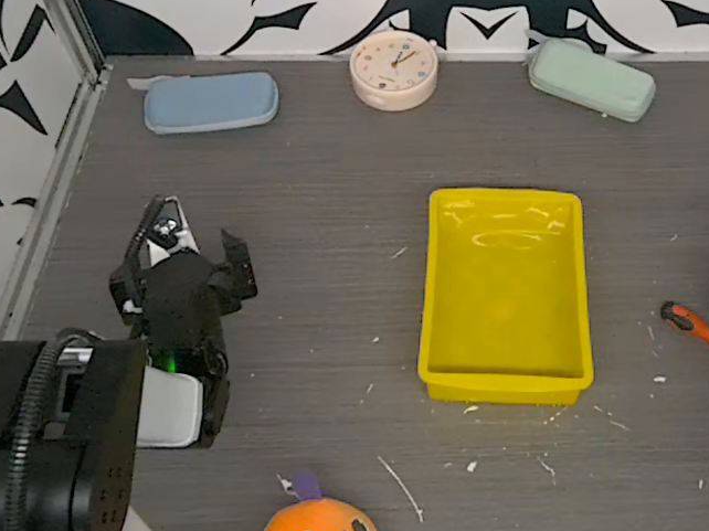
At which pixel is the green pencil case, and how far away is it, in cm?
(570, 70), 119.5 cm
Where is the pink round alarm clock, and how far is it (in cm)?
(393, 73), 118.3 cm
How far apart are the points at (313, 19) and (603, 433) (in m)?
0.70
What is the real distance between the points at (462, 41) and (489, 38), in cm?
4.3
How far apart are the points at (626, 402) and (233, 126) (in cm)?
62.7
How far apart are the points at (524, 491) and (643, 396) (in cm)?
16.7
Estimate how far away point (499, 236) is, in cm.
105.0
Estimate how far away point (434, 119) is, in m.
1.18
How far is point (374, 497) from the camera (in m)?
0.86
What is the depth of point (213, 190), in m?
1.11
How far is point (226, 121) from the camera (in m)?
1.16
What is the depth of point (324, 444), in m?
0.88
